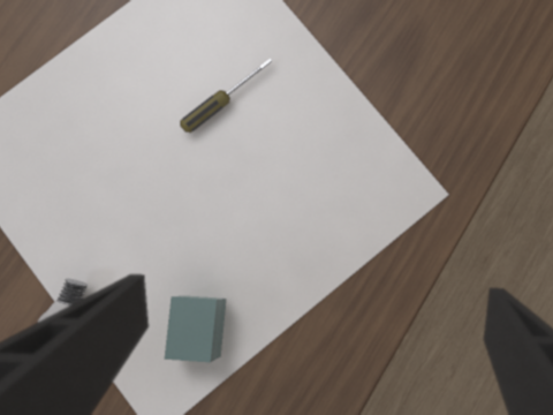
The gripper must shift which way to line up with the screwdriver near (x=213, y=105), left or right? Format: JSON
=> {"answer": "left"}
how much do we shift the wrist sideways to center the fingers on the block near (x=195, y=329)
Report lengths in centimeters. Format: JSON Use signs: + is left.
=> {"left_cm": 10.8}
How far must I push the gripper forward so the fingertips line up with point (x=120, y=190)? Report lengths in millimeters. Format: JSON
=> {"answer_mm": 289}
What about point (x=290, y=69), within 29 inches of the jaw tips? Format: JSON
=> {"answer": true}
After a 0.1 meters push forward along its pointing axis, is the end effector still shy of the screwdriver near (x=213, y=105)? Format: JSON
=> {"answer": true}
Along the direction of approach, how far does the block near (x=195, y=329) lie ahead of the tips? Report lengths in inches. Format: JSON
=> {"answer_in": 8.6}
